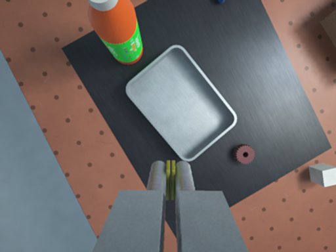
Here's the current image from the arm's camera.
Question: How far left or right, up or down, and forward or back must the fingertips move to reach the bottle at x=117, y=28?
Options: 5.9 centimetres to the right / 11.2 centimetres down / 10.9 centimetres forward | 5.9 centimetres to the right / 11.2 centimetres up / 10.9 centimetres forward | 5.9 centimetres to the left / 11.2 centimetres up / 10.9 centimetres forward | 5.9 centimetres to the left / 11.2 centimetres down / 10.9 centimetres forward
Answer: 5.9 centimetres to the left / 11.2 centimetres up / 10.9 centimetres forward

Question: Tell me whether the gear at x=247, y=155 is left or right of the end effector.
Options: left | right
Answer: right

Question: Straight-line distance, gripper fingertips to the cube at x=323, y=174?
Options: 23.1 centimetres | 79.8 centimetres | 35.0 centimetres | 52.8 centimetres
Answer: 35.0 centimetres

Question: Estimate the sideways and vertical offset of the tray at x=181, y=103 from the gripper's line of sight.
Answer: 1.9 centimetres to the right / 1.4 centimetres up.

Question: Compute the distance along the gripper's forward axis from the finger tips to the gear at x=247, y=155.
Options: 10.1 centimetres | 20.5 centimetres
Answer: 20.5 centimetres

